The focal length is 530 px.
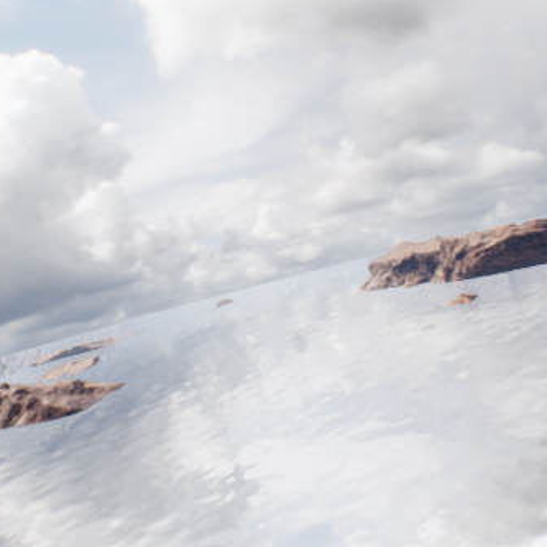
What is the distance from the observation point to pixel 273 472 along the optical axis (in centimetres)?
7062

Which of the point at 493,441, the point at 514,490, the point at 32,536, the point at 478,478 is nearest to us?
the point at 514,490

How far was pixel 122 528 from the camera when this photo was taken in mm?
65789

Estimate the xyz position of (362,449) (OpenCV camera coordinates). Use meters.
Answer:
(10.93, 21.89, 70.60)

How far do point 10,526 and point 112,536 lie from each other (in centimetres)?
2114

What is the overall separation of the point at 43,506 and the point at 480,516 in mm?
61088

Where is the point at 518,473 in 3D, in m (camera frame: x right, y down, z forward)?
(23.68, 19.18, 55.40)

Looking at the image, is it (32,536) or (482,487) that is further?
(32,536)

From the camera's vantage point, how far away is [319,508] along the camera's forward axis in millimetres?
58526

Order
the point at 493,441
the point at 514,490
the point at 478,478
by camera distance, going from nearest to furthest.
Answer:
the point at 514,490, the point at 478,478, the point at 493,441

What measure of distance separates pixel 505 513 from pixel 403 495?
10.3 m

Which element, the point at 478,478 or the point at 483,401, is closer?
the point at 478,478

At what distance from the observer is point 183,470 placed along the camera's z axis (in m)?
79.4

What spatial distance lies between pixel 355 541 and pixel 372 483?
10.6 metres

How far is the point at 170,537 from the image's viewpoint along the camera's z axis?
198 ft

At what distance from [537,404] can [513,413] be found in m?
3.54

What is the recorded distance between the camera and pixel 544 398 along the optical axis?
71.8 metres

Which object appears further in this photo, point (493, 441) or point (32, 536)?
point (32, 536)

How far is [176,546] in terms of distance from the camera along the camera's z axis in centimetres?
5829

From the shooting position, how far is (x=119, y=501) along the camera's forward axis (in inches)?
2912

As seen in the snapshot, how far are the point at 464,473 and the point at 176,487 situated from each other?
37356mm

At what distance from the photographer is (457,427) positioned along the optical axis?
69652 mm

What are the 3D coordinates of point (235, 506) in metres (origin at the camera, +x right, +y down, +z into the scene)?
(-4.70, 26.44, 63.77)
